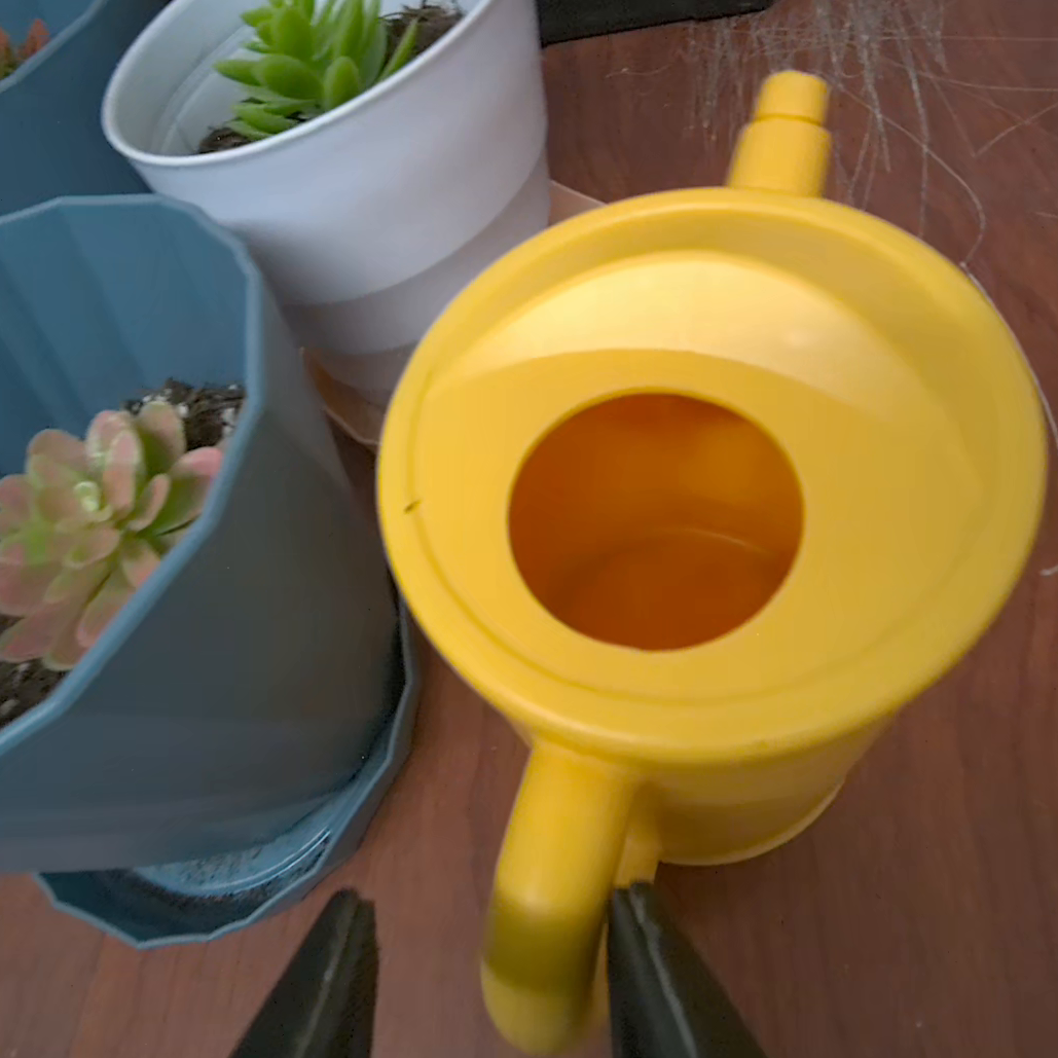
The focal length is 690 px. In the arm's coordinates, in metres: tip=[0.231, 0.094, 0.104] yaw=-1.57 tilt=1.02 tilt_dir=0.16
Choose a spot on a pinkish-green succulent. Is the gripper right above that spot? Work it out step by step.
Pinkish-green succulent: pixel (102, 504)
Spot straight below the gripper: (500, 929)
Gap right in the image ≈ -0.089 m
Gap up in the image ≈ 0.078 m
Image right, in the arm's axes = (cos(yaw), sin(yaw)) = (cos(-1.57), sin(-1.57)) = (0.001, -1.000)
Image up, in the arm's axes = (-sin(yaw), cos(yaw)) = (1.000, 0.001)
Move = gap right · image right + gap up · image up = -0.089 · (0.001, -1.000) + 0.078 · (1.000, 0.001) = (0.078, 0.089) m
Goal = tip + move = (0.231, 0.094) + (0.078, 0.089) = (0.309, 0.183) m
Distance to move = √(0.078² + 0.089²) = 0.118 m
Lined up (within 0.02 m)? 0.118 ≥ 0.02, so no
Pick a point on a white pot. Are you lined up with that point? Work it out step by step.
White pot: pixel (376, 204)
Spot straight below the gripper: (500, 929)
Gap right in the image ≈ -0.031 m
Gap up in the image ≈ 0.151 m
Image right, in the arm's axes = (cos(yaw), sin(yaw)) = (cos(-1.57), sin(-1.57)) = (0.001, -1.000)
Image up, in the arm's axes = (-sin(yaw), cos(yaw)) = (1.000, 0.001)
Move = gap right · image right + gap up · image up = -0.031 · (0.001, -1.000) + 0.151 · (1.000, 0.001) = (0.151, 0.031) m
Goal = tip + move = (0.231, 0.094) + (0.151, 0.031) = (0.382, 0.125) m
Distance to move = √(0.151² + 0.031²) = 0.154 m
Lined up (within 0.02 m)? 0.154 ≥ 0.02, so no
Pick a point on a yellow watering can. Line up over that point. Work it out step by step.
Yellow watering can: pixel (739, 444)
Spot straight below the gripper: (500, 929)
Gap right in the image ≈ 0.042 m
Gap up in the image ≈ 0.064 m
Image right, in the arm's axes = (cos(yaw), sin(yaw)) = (cos(-1.57), sin(-1.57)) = (0.001, -1.000)
Image up, in the arm's axes = (-sin(yaw), cos(yaw)) = (1.000, 0.001)
Move = gap right · image right + gap up · image up = 0.042 · (0.001, -1.000) + 0.064 · (1.000, 0.001) = (0.064, -0.042) m
Goal = tip + move = (0.231, 0.094) + (0.064, -0.042) = (0.295, 0.052) m
Distance to move = √(0.064² + (-0.042)²) = 0.077 m
Lined up before moving (within 0.02 m)? 0.077 ≥ 0.02, so no
